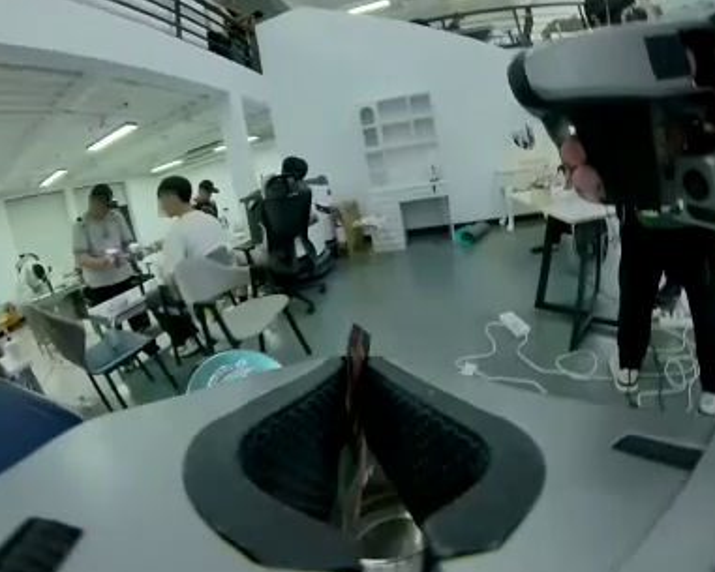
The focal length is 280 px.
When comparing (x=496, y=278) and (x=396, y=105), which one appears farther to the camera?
(x=396, y=105)

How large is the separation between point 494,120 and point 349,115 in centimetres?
202.4

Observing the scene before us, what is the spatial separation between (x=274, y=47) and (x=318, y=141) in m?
1.80

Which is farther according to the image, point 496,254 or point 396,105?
point 396,105

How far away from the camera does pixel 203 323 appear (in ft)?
4.69

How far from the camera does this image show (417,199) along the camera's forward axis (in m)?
3.68

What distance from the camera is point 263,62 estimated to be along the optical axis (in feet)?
11.56

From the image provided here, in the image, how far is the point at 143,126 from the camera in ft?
11.97

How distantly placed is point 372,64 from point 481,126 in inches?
69.35

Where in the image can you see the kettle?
[391, 542]

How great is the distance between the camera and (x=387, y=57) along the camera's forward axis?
3.09 metres

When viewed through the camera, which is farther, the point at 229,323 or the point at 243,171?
the point at 243,171

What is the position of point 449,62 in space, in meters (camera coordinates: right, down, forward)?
(1.274, -2.930, 2.950)

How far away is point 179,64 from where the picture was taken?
2109mm

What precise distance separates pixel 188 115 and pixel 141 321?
3418 mm

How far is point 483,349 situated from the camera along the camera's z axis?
5.357 feet

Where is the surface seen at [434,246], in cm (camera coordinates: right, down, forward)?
(97.5, -48.0, 350.7)

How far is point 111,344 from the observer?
56.76 inches

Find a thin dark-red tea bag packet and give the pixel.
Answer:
[355,398]
